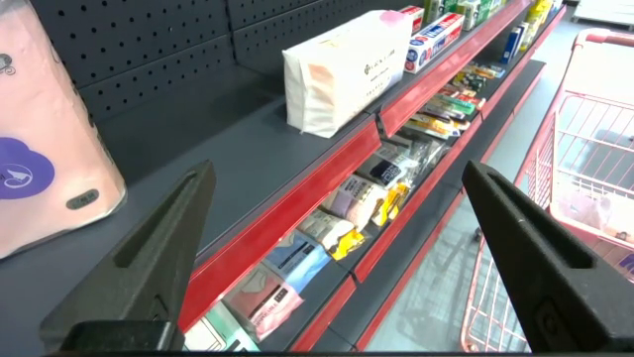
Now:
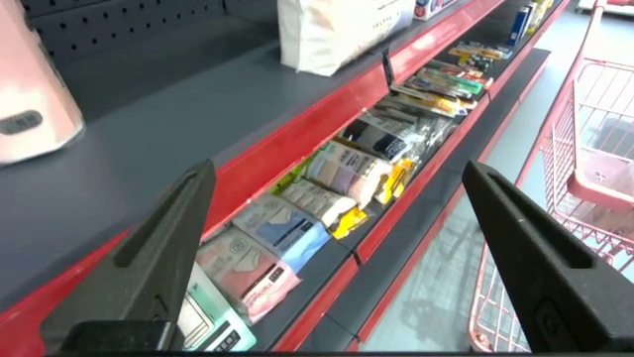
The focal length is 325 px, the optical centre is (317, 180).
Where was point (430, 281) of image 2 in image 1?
[425, 291]
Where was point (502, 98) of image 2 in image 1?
[497, 112]
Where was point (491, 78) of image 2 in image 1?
[484, 99]
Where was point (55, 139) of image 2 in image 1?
[107, 207]
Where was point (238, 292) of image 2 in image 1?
[246, 311]
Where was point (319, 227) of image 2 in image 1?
[320, 250]
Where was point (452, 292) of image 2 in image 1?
[446, 302]
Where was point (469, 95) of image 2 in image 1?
[462, 116]
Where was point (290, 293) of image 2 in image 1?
[294, 312]
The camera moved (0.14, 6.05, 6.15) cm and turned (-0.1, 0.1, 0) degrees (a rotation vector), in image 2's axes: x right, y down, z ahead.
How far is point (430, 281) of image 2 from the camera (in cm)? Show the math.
Same point in image 1: (425, 291)
Lens distortion: small
Without the rotation = (425, 291) rotated by (0.1, -0.1, 0) degrees = (424, 290)
Shift in y = 290 - 281 = 9 px, too small to triangulate
Depth by eye: about 122.8 cm
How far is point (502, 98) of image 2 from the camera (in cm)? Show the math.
Same point in image 1: (497, 112)
Lens distortion: small
Without the rotation = (497, 112) rotated by (0.1, -0.1, 0) degrees = (496, 111)
Shift in y = 111 - 98 = 13 px
Pixels from centre = 111 - 180 = -69 px
Depth = (focal length * move down - pixels from centre * move ahead) / shift = (325 * 6.05 - (-69) * 6.15) / 13 = (1966.25 - (-424.35)) / 13 = 2390.6 / 13 = 183.9 cm
